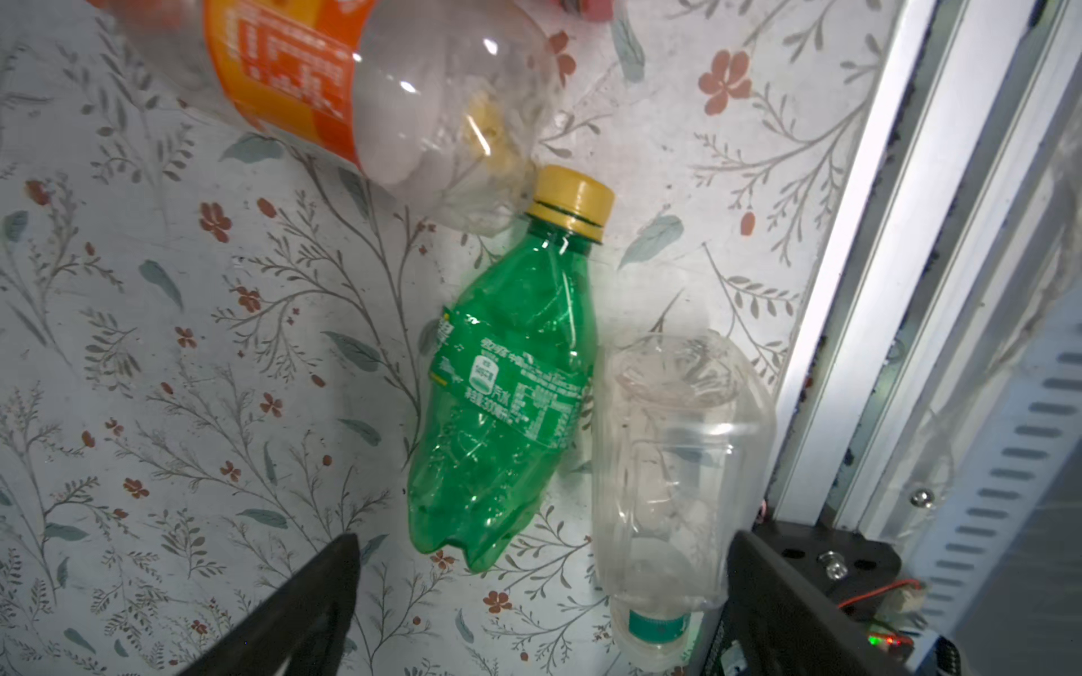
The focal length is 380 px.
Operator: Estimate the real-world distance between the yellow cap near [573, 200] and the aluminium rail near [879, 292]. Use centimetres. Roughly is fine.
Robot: Roughly 13 cm in a straight line.
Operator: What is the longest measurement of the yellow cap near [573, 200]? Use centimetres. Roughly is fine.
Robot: That's around 3 cm.
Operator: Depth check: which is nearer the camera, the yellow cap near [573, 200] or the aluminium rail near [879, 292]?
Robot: Closer: the yellow cap
